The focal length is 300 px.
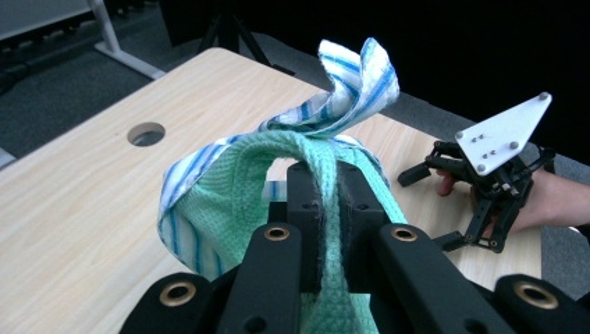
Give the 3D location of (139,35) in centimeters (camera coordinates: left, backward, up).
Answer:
(95.7, -184.9, 81.3)

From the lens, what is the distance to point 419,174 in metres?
0.384

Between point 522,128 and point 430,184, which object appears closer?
point 522,128

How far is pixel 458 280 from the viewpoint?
56 mm

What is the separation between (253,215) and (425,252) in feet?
0.320

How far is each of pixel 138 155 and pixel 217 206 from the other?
304 millimetres

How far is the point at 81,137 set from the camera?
1.321 ft

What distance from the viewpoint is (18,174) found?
0.355 metres

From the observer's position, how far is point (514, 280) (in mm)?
58

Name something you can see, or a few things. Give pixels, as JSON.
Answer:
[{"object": "knitted green fabric", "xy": [244, 188]}]

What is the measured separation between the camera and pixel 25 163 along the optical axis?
0.366 m

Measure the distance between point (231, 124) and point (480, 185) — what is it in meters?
0.330

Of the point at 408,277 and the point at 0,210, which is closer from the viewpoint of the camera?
the point at 408,277

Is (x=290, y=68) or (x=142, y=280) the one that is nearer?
(x=142, y=280)

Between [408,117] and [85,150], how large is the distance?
1.325 meters

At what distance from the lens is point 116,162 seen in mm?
381

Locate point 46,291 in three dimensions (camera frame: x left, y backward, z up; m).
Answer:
(0.230, -0.277, -0.115)

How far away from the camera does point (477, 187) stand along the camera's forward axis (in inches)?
12.85
